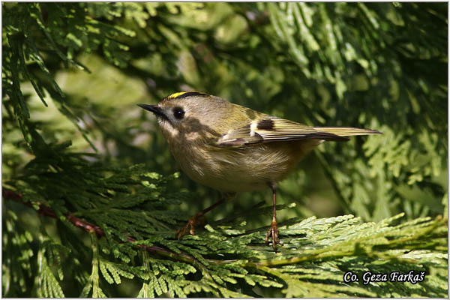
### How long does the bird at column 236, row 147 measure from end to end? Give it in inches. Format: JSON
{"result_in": 3.5}

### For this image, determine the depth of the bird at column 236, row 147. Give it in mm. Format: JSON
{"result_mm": 244}

